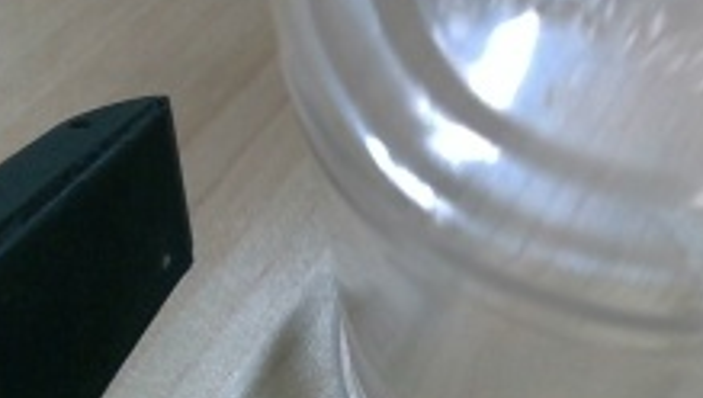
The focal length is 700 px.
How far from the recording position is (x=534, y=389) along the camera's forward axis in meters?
0.098

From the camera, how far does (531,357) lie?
0.326 ft

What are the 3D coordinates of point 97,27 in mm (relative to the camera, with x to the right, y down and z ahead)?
(-56, -39, 167)

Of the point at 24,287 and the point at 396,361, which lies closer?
the point at 24,287

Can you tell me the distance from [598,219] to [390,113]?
0.041m

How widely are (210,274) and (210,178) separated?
0.066 feet

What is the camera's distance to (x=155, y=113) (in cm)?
9.0

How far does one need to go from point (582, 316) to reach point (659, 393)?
0.015m

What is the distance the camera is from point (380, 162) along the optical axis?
0.394 ft

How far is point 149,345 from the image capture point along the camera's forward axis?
134 mm

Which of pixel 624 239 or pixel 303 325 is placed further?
pixel 303 325

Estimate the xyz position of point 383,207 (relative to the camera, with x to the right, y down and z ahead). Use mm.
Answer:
(6, 1, 117)

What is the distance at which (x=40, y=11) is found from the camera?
0.559ft

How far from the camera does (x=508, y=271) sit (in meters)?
0.101

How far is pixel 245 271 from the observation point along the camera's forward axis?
13.7 centimetres

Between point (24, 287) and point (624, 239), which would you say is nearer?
point (24, 287)
